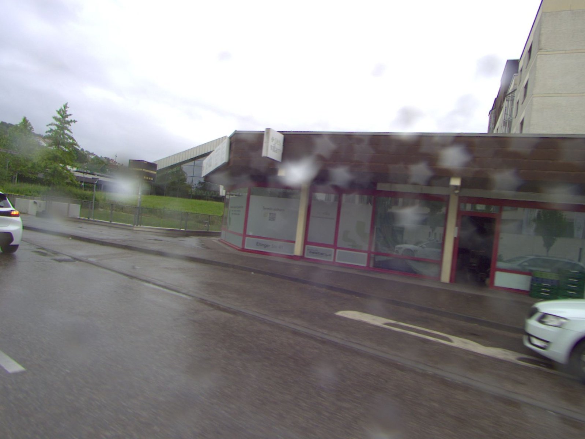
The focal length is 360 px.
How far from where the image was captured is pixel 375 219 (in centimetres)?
1246

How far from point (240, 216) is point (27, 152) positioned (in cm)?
6804

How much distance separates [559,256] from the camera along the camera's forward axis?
33.1 feet

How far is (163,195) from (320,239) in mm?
62967

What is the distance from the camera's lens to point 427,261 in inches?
452

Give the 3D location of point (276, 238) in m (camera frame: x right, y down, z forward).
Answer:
(-0.61, 0.69, 13.82)

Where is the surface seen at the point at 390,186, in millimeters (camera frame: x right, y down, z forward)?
(3345, -1081, 12143)

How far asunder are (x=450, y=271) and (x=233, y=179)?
32.3 feet

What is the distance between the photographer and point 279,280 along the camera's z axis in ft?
30.3

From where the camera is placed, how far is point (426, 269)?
1152 cm

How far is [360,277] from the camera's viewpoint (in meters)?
10.2

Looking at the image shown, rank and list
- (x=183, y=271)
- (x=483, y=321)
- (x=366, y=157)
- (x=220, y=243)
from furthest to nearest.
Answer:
(x=220, y=243), (x=366, y=157), (x=183, y=271), (x=483, y=321)

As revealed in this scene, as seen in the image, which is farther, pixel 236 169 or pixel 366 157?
pixel 236 169

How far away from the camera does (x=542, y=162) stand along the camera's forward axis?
8429 millimetres

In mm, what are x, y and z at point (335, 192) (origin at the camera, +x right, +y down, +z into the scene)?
(1551, -943, 12892)

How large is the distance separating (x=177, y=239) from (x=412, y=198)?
1076 cm

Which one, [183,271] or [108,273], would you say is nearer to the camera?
[108,273]

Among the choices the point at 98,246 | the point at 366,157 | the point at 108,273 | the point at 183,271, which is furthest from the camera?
the point at 98,246

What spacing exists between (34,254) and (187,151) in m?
72.0

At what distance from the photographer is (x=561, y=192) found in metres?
9.87

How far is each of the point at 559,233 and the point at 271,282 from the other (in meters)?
8.50

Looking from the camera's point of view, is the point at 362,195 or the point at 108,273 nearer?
the point at 108,273

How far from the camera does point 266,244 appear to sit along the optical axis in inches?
551
